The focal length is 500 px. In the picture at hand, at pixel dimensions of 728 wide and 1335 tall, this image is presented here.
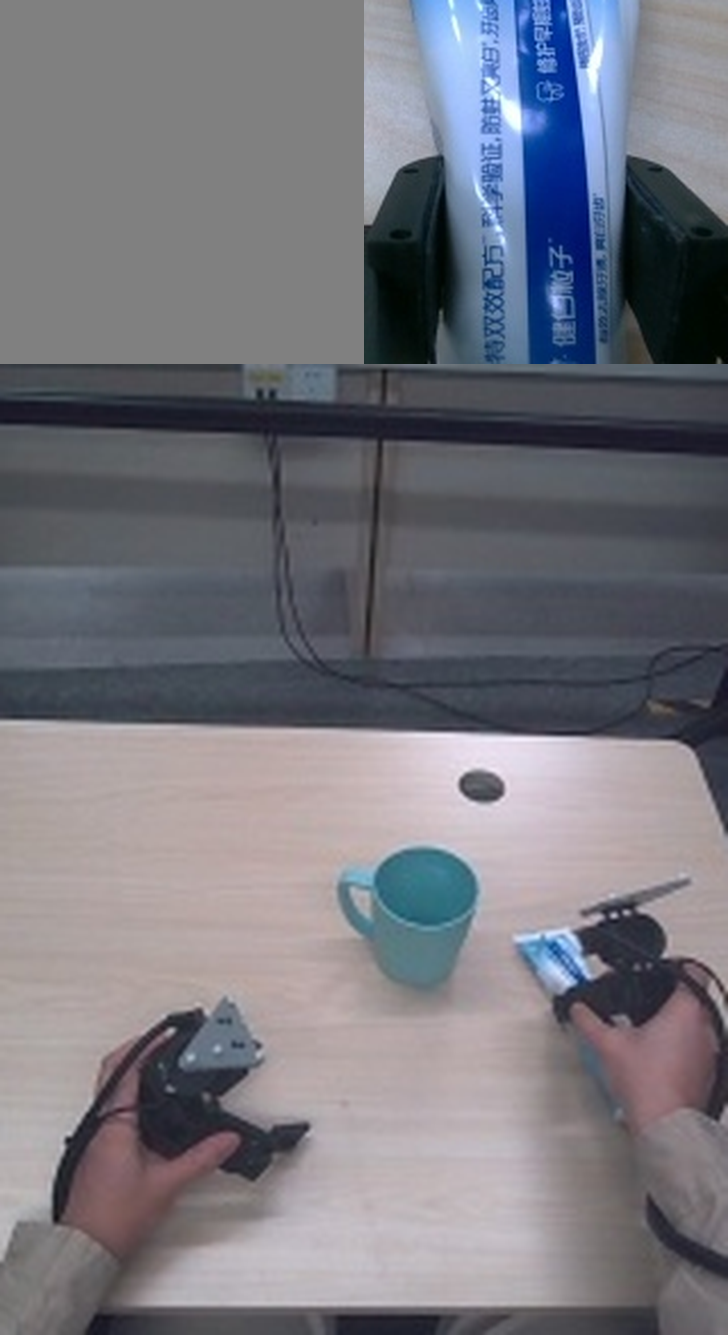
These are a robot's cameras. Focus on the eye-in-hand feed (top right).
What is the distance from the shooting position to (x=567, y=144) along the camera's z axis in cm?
8.3

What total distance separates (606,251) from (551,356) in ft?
0.062

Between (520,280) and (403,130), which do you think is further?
(403,130)

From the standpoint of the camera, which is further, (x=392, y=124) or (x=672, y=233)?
(x=392, y=124)

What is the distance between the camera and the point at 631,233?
88 millimetres

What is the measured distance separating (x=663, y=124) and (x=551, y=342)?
62 millimetres

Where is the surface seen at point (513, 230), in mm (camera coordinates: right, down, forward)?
(-6, 8, 81)

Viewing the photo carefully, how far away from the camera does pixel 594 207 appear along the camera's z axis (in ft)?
0.273

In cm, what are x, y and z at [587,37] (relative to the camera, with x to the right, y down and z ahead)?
(0.7, -2.5, 8.5)

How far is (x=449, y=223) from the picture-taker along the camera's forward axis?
8.4 cm

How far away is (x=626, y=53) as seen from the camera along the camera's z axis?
0.090m

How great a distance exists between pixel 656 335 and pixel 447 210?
40mm

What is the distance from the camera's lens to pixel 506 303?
8.0cm

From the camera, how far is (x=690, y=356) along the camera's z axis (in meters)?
0.078

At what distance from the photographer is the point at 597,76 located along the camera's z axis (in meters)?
0.086

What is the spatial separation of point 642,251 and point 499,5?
4.8cm

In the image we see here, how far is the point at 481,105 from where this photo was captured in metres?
0.084

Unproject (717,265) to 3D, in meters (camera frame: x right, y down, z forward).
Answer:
(0.024, 0.012, 0.073)

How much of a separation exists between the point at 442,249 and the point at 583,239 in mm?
24

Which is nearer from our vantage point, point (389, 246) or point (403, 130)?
point (389, 246)
